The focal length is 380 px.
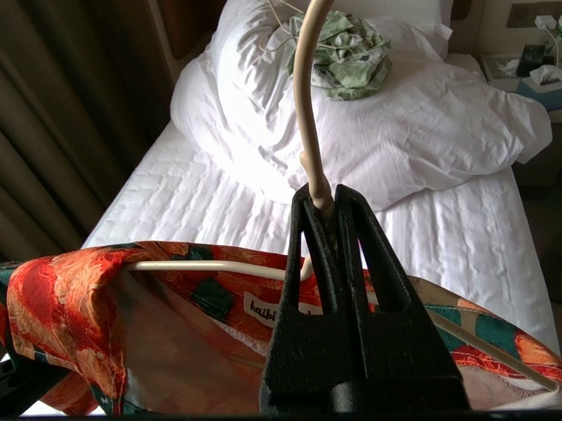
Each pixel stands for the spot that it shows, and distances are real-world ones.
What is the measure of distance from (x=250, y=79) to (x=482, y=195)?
0.680m

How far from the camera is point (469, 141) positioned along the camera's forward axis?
3.020 ft

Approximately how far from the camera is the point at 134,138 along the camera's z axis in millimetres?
2014

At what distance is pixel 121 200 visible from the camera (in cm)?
116.6

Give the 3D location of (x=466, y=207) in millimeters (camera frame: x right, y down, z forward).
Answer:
(481, -7, 950)

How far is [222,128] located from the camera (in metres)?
1.136

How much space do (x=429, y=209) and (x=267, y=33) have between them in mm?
622

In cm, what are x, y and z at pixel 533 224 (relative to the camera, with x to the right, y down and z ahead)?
(107.2, 6.0, 152.9)

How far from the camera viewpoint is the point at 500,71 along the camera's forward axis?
143.2 centimetres

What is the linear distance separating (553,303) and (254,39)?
1.384 metres

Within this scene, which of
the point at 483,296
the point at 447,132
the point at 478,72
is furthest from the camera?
the point at 478,72

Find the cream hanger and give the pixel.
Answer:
[304, 117]

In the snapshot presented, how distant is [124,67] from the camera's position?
1936 millimetres

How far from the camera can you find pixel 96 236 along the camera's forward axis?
1.077 metres

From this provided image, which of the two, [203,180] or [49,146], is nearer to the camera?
[203,180]

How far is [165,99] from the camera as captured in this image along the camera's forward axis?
208.6 centimetres

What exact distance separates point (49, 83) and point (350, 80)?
4.548 ft

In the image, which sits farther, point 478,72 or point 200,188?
point 478,72
